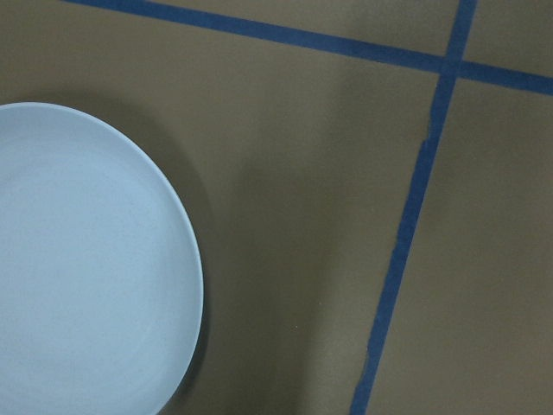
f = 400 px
Distance of pixel (108,22) from the lens?
Answer: 264 millimeters
Distance of pixel (263,60) from the lens?
Answer: 252 millimeters
Distance of pixel (322,78) from the lens?
Answer: 249 millimeters
Distance of pixel (46,262) from the lens?
Answer: 278 millimeters
Distance of pixel (301,220) from the lens?
Answer: 257 millimeters
